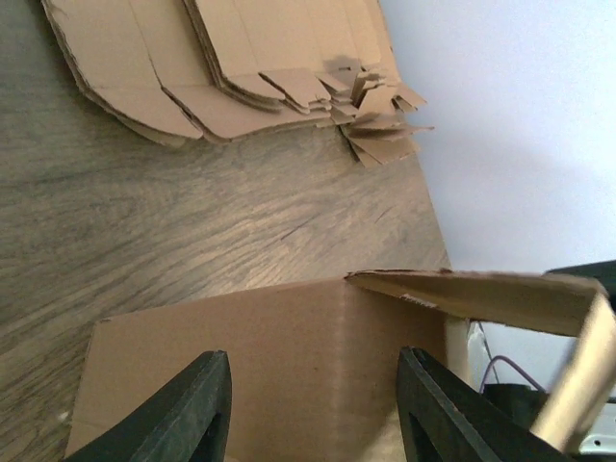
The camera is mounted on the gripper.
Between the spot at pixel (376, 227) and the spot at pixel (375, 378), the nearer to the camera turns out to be the spot at pixel (375, 378).
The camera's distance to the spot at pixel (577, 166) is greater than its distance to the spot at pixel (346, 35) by 11 centimeters.
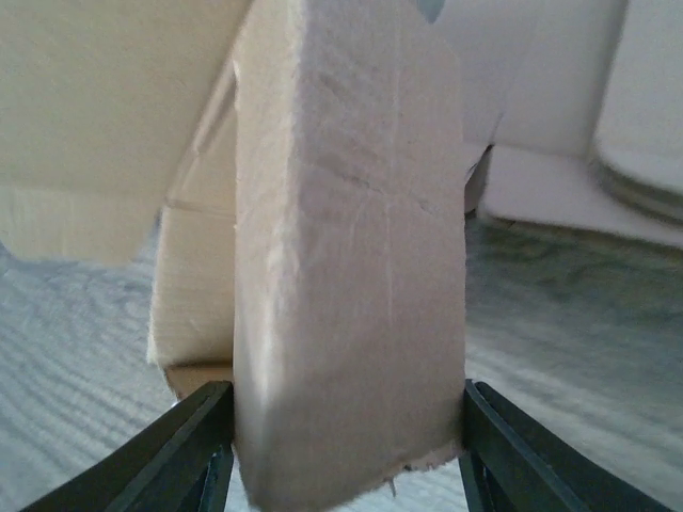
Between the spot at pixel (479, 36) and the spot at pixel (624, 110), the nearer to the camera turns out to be the spot at pixel (624, 110).
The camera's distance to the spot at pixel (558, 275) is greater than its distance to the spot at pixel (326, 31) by 14 centimeters.
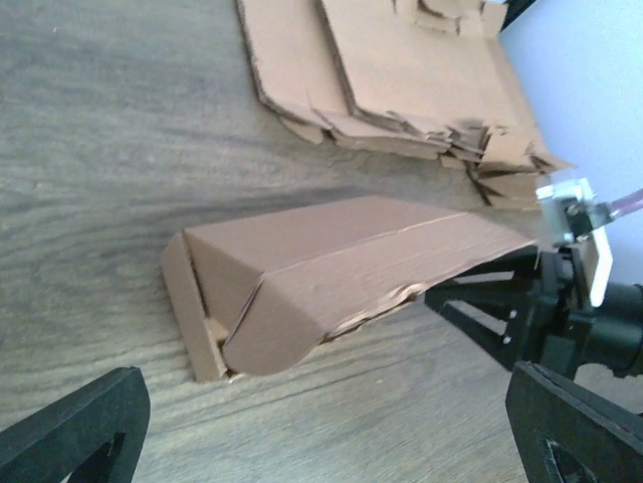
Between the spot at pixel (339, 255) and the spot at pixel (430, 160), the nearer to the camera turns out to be the spot at pixel (339, 255).
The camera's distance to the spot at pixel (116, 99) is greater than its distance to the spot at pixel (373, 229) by 7 centimeters.
